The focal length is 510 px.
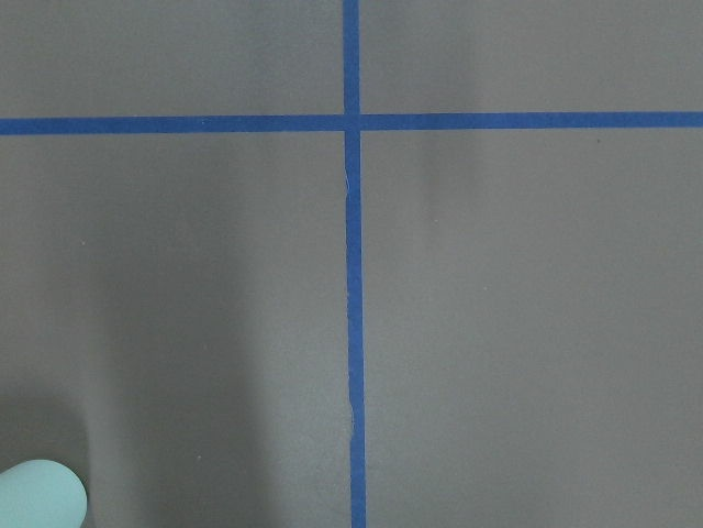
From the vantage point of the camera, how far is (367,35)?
1.033 ft

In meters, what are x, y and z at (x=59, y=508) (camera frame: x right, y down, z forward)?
(-0.168, 0.142, 0.290)

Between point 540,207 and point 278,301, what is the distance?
0.181 m

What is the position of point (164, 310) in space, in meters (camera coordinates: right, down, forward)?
(-0.119, 0.031, 0.323)

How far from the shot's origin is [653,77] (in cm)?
32.6

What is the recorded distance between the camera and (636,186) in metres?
0.332

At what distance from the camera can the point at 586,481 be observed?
0.348 metres

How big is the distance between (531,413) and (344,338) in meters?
0.136

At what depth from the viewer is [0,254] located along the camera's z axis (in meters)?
0.314

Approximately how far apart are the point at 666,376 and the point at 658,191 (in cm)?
12.5

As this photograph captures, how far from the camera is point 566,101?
12.80 inches

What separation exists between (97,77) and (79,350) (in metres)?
0.170

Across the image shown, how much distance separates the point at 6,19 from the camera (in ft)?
0.993

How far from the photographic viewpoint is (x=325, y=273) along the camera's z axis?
326mm

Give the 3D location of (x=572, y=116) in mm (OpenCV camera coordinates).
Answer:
(142, -94, 326)

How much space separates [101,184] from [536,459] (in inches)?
13.24

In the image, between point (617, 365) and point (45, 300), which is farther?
point (617, 365)

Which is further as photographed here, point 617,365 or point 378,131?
point 617,365

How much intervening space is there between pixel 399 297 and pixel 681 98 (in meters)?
0.225

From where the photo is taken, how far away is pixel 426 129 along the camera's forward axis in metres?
0.322
